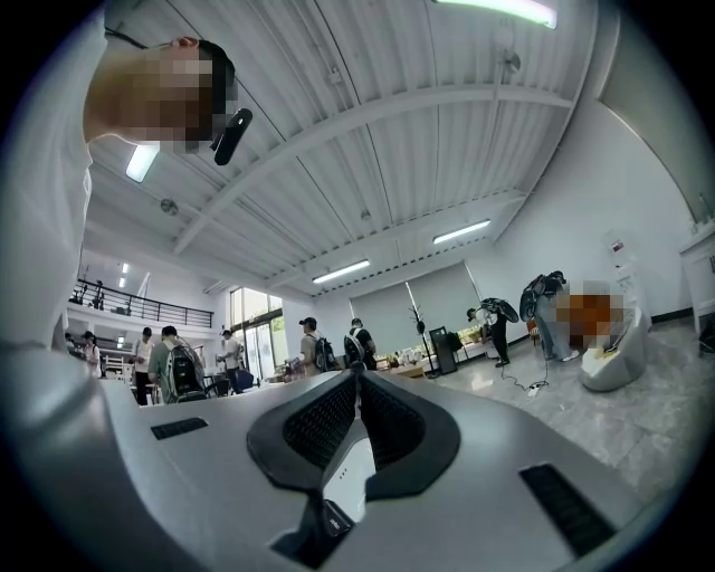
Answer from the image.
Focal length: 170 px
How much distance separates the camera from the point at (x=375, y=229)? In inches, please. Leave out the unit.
109.3
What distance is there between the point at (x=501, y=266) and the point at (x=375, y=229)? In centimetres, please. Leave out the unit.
371.4
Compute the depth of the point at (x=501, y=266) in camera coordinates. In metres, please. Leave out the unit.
3.748
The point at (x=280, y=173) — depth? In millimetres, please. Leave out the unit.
1466
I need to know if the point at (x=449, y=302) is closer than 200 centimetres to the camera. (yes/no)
No.
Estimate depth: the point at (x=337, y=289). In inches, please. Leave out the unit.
193.4
